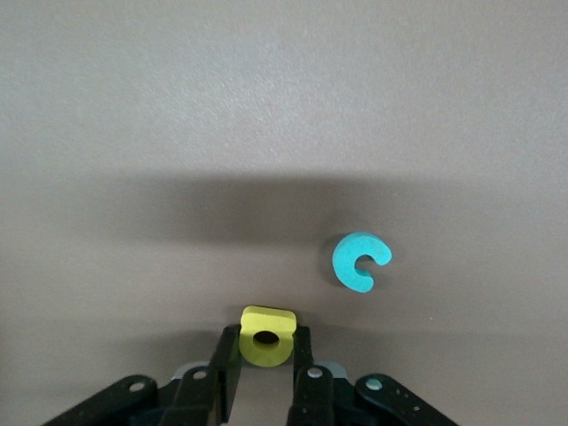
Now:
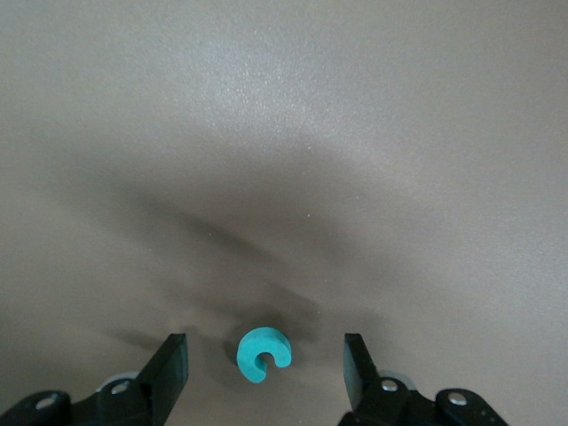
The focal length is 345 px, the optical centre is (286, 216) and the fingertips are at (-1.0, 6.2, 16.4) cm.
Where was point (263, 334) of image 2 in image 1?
[351, 237]
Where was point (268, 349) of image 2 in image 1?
[363, 251]
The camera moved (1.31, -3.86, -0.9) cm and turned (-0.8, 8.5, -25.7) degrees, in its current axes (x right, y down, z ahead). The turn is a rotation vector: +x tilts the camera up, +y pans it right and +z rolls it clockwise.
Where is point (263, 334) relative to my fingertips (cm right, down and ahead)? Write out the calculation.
Same point in image 1: (351, 237)
Lens distortion: small
Corrected for the turn = (351, 237) rotated by (0.8, -8.5, 25.7) degrees = (287, 247)
Shift in y = 247 - 334 = -87 px
Pixels from centre = 247 - 216 = 31 px
Depth = (focal length * move down - pixels from centre * move ahead) / shift = (345 * (-3.86) - 31 * (-0.9)) / (-87) = (-1331.7 - (-27.9)) / (-87) = -1303.8 / (-87) = 15.0 cm
Right of the camera = (x - centre x) * depth / focal length = (263 - 286) * 15.0 / 345 = -1.0 cm
Down from the camera = (y - centre y) * depth / focal length = (334 - 216) * 15.0 / 345 = 5.1 cm
Offset = (right, down, depth) - fingertips = (-1.0, 5.1, 15.0) - (-1.0, 6.2, 16.4) = (0.0, -1.1, -1.4) cm
Between the fingers? maybe
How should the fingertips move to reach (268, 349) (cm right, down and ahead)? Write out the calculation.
Same point in image 1: (363, 251)
Lens distortion: small
Corrected for the turn = (363, 251) rotated by (0.8, -8.5, 25.7) degrees = (291, 264)
Shift in y = 264 - 349 = -85 px
Pixels from centre = 264 - 216 = 48 px
Depth = (focal length * move down - pixels from centre * move ahead) / shift = (345 * (-3.86) - 48 * (-0.9)) / (-85) = (-1331.7 - (-43.2)) / (-85) = -1288.5 / (-85) = 15.2 cm
Right of the camera = (x - centre x) * depth / focal length = (268 - 286) * 15.2 / 345 = -0.8 cm
Down from the camera = (y - centre y) * depth / focal length = (349 - 216) * 15.2 / 345 = 5.9 cm
Offset = (right, down, depth) - fingertips = (-0.8, 5.9, 15.2) - (-1.0, 6.2, 16.4) = (0.2, -0.3, -1.2) cm
Between the fingers? yes
